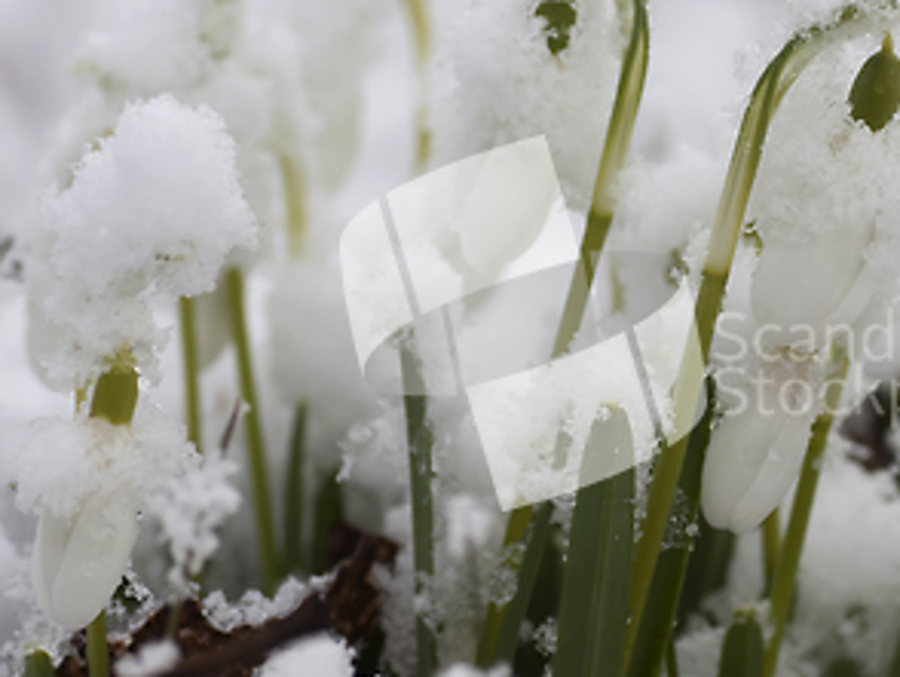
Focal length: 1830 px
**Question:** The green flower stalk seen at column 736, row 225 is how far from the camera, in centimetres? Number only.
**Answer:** 15.1

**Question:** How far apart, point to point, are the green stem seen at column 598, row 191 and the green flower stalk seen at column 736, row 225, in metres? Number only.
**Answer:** 0.017

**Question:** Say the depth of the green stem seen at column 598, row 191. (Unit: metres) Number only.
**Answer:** 0.163

